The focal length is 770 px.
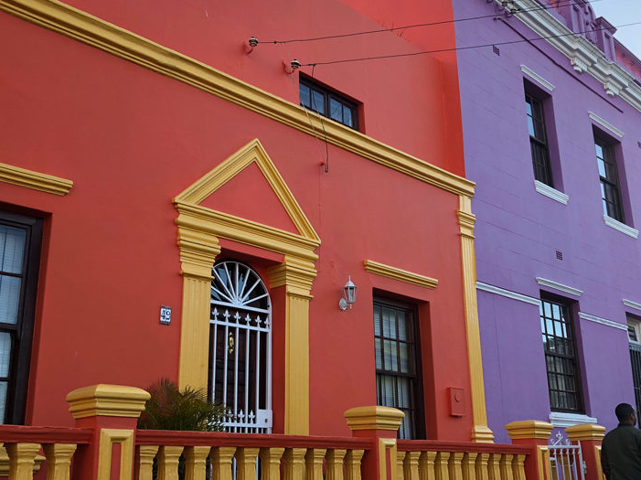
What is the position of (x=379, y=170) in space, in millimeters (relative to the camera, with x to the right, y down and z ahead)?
(765, -893, 9954)

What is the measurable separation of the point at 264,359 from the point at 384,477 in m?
2.38

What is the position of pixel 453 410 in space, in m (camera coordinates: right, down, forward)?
(1.64, 2.11, 9.49)

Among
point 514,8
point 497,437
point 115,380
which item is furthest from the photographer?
point 514,8

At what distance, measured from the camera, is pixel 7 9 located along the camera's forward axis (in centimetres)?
682

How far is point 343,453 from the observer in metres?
5.97

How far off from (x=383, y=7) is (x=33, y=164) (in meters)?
8.07

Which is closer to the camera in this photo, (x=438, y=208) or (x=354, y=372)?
(x=354, y=372)

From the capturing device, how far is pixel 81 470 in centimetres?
456

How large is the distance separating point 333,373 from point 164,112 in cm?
329

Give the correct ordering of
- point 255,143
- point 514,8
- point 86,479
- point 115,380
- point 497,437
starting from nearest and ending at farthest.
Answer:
1. point 86,479
2. point 115,380
3. point 255,143
4. point 497,437
5. point 514,8

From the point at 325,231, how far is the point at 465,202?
2.83 m

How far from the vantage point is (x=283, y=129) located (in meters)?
8.92

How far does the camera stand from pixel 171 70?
7890mm

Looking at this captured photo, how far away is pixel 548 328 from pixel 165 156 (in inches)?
272

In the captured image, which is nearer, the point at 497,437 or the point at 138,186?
the point at 138,186

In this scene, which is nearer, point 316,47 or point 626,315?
point 316,47

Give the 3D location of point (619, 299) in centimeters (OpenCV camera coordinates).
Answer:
(525, 104, 1349)

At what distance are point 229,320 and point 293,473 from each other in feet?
8.72

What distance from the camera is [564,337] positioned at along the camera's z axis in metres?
12.1

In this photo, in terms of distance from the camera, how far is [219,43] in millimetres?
8671

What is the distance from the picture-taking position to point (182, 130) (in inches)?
310

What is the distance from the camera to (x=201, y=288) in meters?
7.51
